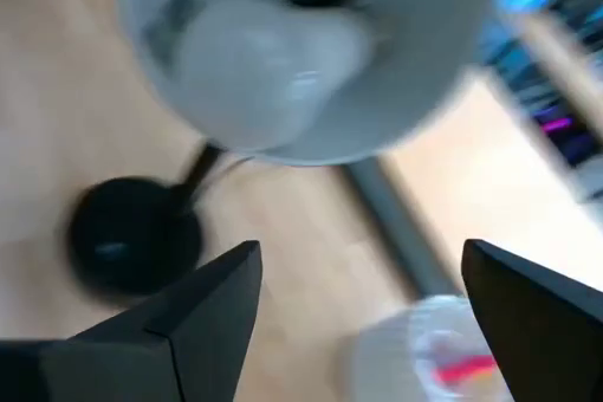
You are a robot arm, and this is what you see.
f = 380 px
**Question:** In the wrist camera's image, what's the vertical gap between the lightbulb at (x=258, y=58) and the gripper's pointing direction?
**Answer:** 52 millimeters up.

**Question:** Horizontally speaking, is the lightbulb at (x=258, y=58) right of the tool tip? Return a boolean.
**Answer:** False

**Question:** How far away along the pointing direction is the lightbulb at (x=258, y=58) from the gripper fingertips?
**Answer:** About 53 millimeters.

